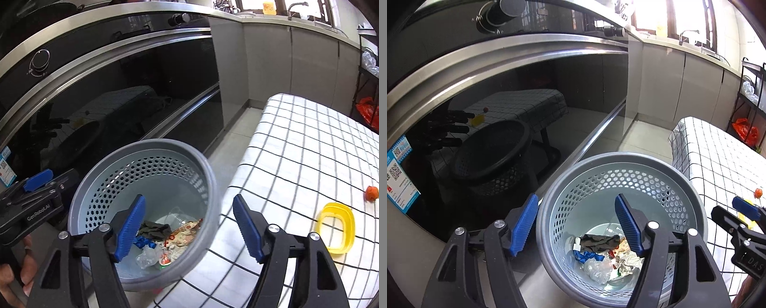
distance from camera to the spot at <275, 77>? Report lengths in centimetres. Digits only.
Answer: 90.0
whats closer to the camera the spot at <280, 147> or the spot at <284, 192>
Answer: spot at <284, 192>
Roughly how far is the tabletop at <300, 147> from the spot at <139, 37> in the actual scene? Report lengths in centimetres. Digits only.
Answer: 47.4
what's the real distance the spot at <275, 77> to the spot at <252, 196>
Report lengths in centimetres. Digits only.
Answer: 110.6
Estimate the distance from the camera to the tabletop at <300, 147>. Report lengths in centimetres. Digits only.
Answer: 23.9
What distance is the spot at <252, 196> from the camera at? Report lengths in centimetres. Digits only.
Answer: 19.0
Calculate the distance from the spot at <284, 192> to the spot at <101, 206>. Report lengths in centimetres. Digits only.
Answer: 35.0
